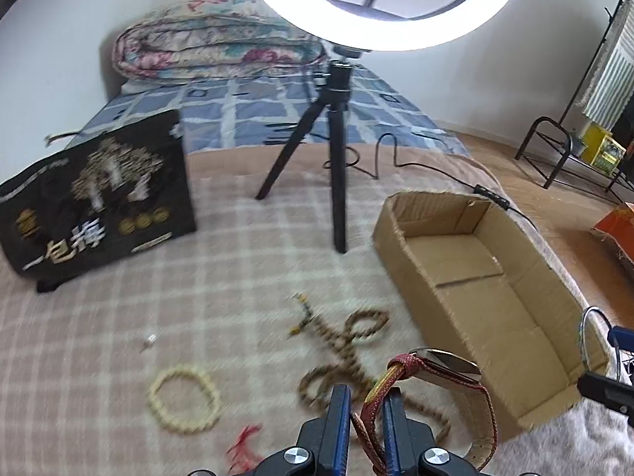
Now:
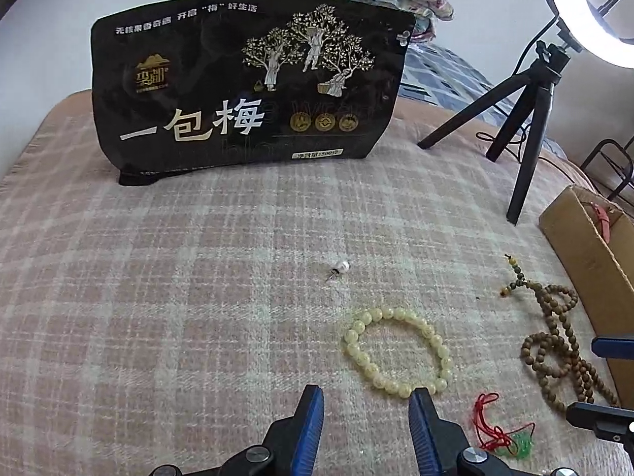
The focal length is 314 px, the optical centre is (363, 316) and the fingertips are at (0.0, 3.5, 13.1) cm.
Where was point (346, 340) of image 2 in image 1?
[148, 393]
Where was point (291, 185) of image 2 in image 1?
[131, 276]
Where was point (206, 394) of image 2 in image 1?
[80, 431]
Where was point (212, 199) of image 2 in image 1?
[84, 299]
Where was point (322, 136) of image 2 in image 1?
[146, 231]
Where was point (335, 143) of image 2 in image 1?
[160, 230]
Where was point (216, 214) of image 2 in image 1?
[85, 311]
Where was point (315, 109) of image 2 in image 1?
[134, 213]
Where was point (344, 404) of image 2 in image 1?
[146, 436]
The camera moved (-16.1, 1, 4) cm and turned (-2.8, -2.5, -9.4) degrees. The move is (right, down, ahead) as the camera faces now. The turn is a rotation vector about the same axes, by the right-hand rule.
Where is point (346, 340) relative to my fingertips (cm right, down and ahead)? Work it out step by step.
In image 1: (148, 393)
Lens distortion: too large to triangulate
Estimated depth ≈ 17.2 cm
Right of the camera = (x − centre x) × depth / focal length = (346 − 363) × 17.2 / 314 = -0.9 cm
Down from the camera = (y − centre y) × depth / focal length = (340 − 316) × 17.2 / 314 = 1.3 cm
From the fingertips = (right, down, depth) − fingertips = (-0.9, 1.3, 17.2) − (0.0, 3.5, 13.1) = (-0.9, -2.2, 4.1) cm
Between the fingers? no
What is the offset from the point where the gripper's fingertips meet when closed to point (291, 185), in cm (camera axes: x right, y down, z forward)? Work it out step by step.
In image 1: (131, 276)
Lens distortion: too large to triangulate
Estimated depth ≈ 22.3 cm
Right of the camera ≈ -5.6 cm
Down from the camera ≈ -10.1 cm
From the fingertips = (right, down, depth) − fingertips = (-5.6, -10.1, 22.3) − (0.0, 3.5, 13.1) = (-5.6, -13.6, 9.2) cm
Between the fingers? no
